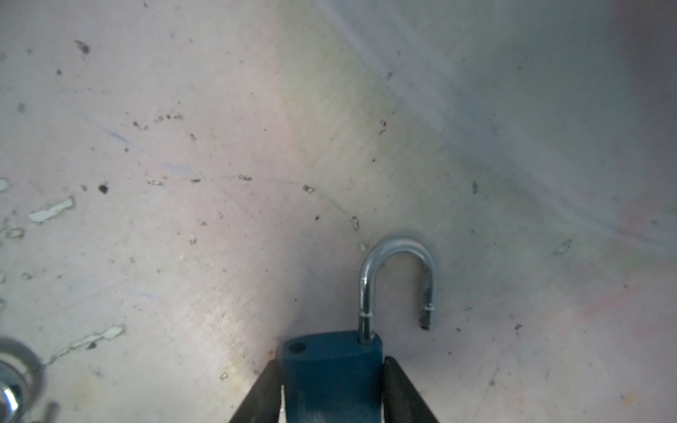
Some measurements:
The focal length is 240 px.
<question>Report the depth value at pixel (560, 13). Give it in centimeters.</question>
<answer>8.5 centimeters</answer>
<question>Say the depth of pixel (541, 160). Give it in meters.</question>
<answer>0.093 meters</answer>
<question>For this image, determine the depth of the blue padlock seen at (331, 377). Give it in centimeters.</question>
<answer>8.3 centimeters</answer>
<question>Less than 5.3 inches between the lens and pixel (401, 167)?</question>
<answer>yes</answer>
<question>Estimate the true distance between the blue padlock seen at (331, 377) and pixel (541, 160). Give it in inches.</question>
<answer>4.4 inches</answer>
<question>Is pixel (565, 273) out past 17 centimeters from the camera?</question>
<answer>no</answer>
